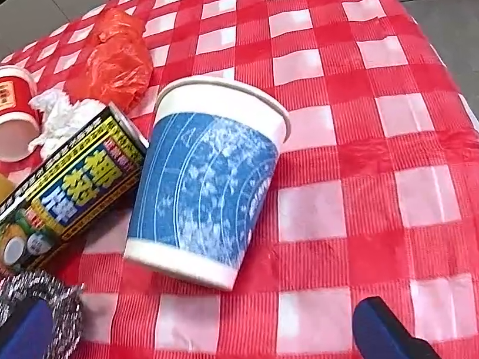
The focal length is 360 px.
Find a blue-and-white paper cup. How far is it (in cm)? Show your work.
Pixel: (204, 184)
Edges: (166, 274), (235, 80)
Span in pixels = √((235 − 166)² + (274 − 80)²) = 206 px
Actual span ≈ 8.8 cm
Depth = focal length × actual span / span in pixels = 360 × 8.8 / 206 = 15.4 cm
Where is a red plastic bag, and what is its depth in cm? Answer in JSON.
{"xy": [119, 61], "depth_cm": 25.4}
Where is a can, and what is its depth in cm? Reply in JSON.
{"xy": [63, 190], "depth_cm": 19.8}
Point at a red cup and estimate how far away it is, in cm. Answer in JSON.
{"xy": [7, 111], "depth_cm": 28.2}
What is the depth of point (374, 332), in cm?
9.4
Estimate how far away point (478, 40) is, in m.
1.12
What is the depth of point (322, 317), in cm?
15.1
